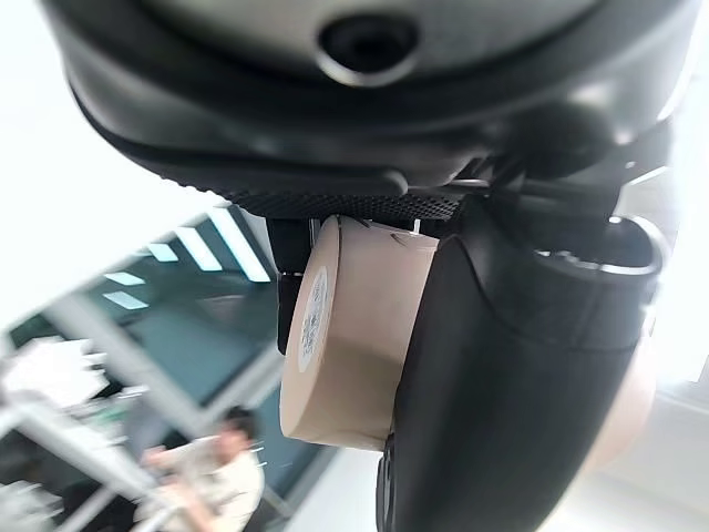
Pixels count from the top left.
What is the depth value of pixel [322, 81]? Use a full sentence.
Answer:
The estimated depth of pixel [322, 81] from the camera is 4.6 cm.
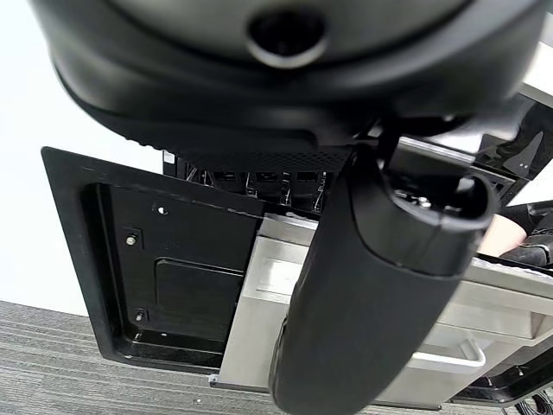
What is the depth value of pixel [292, 384]? Use a full sentence.
Answer:
The estimated depth of pixel [292, 384] from the camera is 10.0 cm.
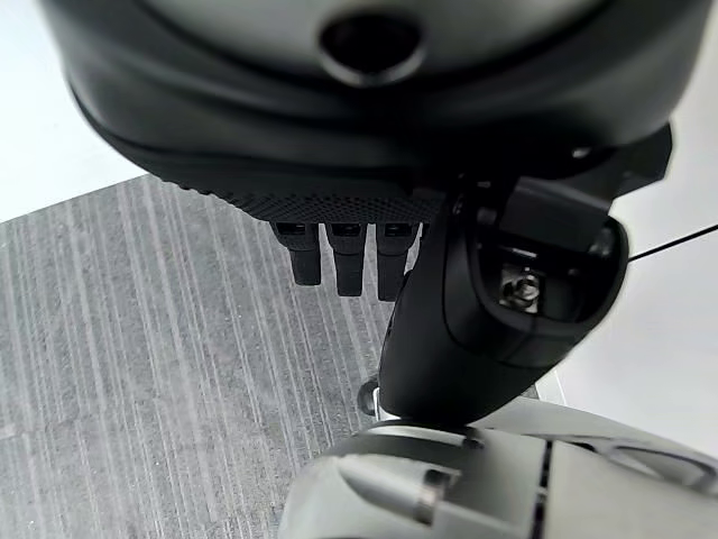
What is the depth value of pixel [99, 422]? Use a full sentence.
Answer:
The estimated depth of pixel [99, 422] from the camera is 58.1 cm.
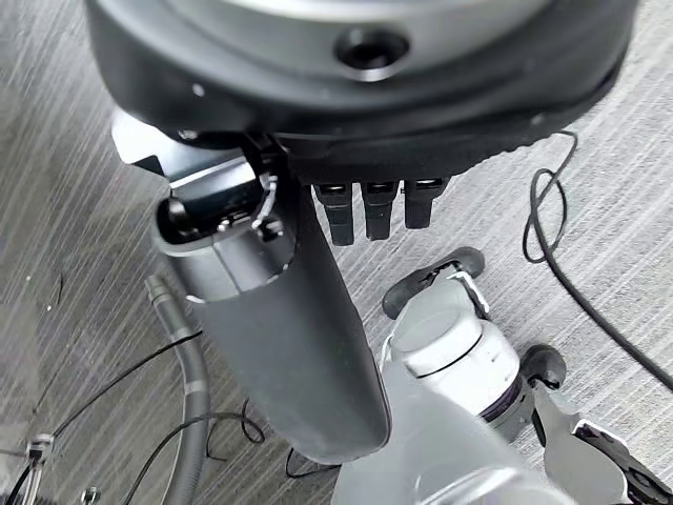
What is the depth value of pixel [49, 243]? Use a full sentence.
Answer:
The estimated depth of pixel [49, 243] from the camera is 83.5 cm.
